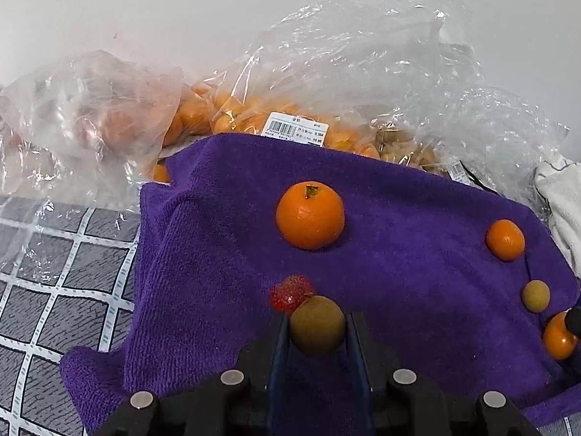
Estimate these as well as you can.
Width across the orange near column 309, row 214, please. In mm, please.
about 41 mm
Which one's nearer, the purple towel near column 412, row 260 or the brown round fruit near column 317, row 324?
the brown round fruit
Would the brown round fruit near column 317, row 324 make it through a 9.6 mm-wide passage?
no
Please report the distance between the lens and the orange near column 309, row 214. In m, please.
about 0.170 m
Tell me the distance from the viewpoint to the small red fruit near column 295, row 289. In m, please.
about 0.142 m
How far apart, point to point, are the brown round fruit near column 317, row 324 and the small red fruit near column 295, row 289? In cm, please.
about 3.3 cm
